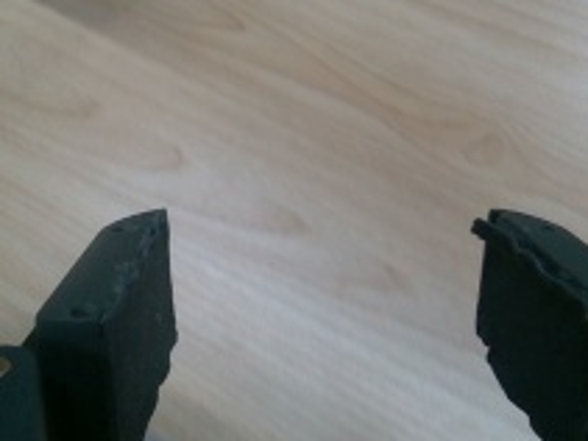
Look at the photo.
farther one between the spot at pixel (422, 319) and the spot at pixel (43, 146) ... the spot at pixel (43, 146)
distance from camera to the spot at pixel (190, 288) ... 0.191 m
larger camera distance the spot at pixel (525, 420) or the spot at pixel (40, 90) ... the spot at pixel (40, 90)
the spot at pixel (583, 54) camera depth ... 0.228 m
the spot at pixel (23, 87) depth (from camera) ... 0.231 m
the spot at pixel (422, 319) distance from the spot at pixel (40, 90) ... 0.164 m
